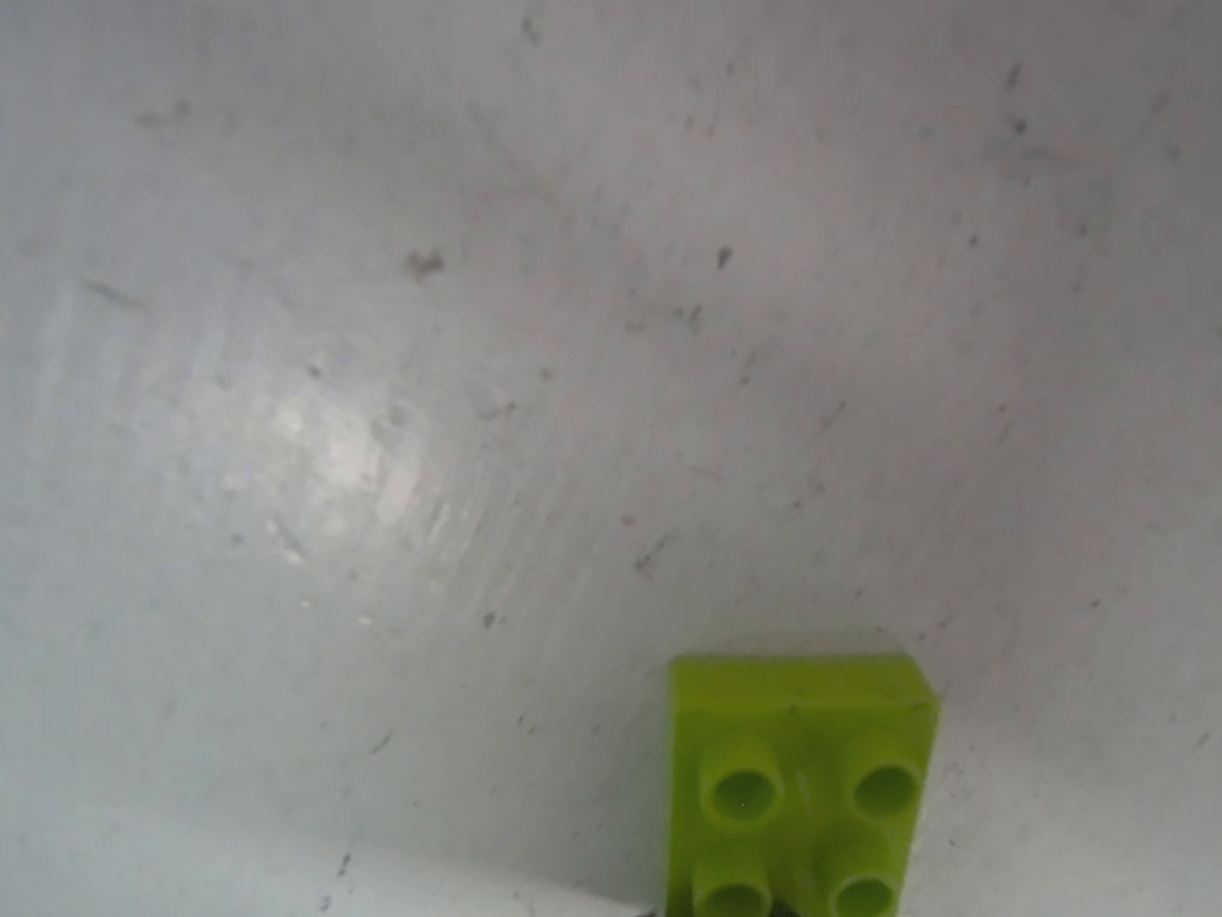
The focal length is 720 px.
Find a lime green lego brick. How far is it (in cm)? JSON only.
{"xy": [804, 740], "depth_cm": 8.2}
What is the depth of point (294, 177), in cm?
6.3
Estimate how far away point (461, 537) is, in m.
0.078
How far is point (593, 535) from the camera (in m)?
0.079
